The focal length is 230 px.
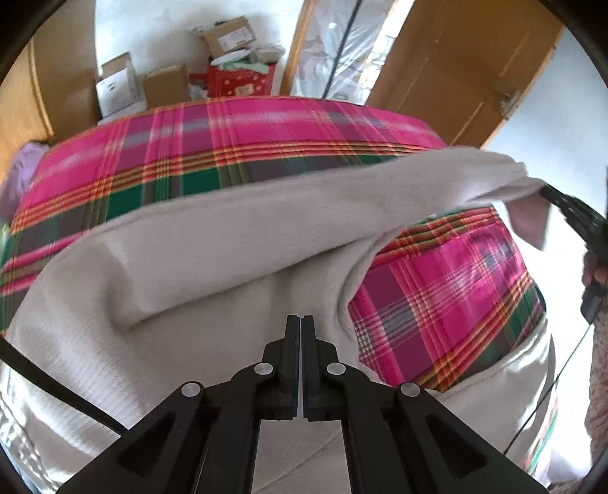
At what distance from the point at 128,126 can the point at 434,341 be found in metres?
0.427

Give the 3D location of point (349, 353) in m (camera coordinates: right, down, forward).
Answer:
(0.029, 0.059, 0.139)

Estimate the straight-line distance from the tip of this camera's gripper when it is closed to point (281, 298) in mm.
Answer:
22

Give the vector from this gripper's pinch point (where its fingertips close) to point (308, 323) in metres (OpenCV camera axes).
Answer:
(0.003, -0.007, -0.029)

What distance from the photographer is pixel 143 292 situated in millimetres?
116

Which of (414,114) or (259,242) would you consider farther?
(414,114)

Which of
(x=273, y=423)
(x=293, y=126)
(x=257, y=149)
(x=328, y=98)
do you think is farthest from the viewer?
(x=328, y=98)

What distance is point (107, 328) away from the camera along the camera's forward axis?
10.3 centimetres

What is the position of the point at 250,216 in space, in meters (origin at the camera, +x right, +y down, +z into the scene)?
(-0.034, -0.029, 0.149)

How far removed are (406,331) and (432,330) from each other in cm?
3.1

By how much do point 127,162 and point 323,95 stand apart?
1.708 meters

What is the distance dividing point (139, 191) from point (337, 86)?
1.781m

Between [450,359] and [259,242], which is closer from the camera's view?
[259,242]

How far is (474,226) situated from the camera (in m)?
0.266

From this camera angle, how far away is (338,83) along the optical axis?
1.358 metres

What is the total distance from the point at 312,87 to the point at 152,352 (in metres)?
1.788

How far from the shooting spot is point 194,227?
0.466 ft

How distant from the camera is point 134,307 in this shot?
4.42 inches

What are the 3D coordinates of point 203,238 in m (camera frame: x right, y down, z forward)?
(-0.062, -0.014, 0.138)

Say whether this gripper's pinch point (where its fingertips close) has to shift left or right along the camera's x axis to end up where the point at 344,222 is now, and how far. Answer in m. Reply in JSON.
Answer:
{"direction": "right", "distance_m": 0.030}

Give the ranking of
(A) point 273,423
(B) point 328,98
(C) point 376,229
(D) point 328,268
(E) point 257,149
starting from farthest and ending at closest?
(B) point 328,98 → (E) point 257,149 → (C) point 376,229 → (D) point 328,268 → (A) point 273,423

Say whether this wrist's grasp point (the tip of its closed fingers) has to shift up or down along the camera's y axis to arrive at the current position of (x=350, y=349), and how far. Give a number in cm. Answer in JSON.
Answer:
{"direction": "down", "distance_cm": 2.2}

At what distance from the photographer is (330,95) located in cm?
145.1

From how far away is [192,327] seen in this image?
0.410ft

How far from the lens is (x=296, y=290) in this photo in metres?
0.146

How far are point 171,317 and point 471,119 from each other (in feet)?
4.524

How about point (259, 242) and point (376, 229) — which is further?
point (376, 229)
